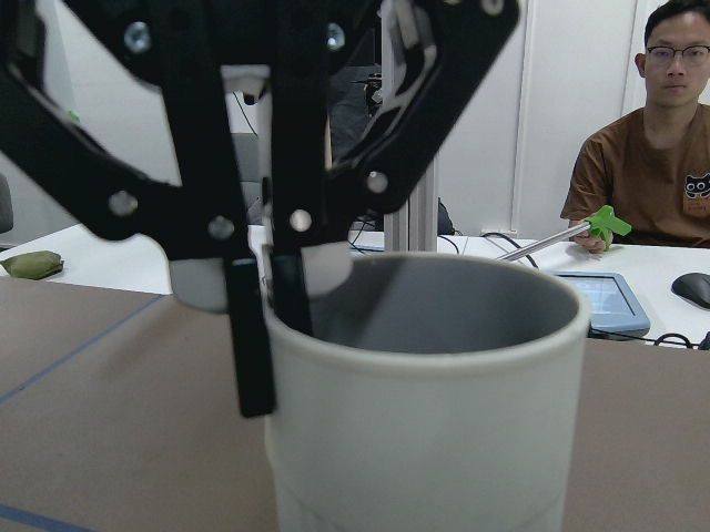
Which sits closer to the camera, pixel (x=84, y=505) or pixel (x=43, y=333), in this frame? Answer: Pixel (x=84, y=505).
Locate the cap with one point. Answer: Not in frame.
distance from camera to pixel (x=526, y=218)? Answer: 2496 mm.
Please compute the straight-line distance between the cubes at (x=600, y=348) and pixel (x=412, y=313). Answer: Cubes not found.
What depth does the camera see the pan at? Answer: Not visible.
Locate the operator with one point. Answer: (x=656, y=167)
